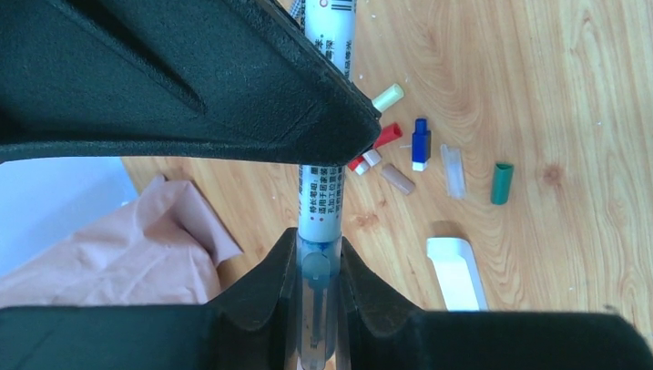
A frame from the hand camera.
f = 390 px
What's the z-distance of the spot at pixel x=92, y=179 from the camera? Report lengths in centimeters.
62.1 centimeters.
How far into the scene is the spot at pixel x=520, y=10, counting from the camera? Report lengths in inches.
9.8 inches.
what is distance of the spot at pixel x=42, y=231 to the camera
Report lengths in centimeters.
56.4 centimeters.
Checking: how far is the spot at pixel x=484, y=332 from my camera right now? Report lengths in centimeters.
3.3 centimeters.
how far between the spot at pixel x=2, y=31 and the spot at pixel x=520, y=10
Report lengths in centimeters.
26.5 centimeters.
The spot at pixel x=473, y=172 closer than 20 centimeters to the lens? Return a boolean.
False
